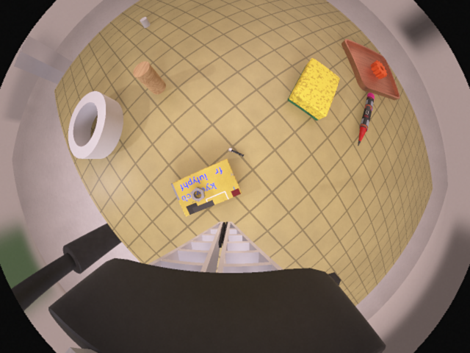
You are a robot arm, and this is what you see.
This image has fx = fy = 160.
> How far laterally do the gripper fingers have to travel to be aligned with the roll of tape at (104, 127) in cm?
18.6 cm to the left
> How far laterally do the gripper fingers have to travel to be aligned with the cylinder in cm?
10.8 cm to the left
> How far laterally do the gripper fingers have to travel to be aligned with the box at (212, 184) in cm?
2.2 cm to the left
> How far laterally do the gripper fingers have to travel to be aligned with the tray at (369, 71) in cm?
32.4 cm to the right
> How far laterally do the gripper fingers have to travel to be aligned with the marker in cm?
25.5 cm to the right
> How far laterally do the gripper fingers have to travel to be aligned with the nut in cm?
4.4 cm to the left
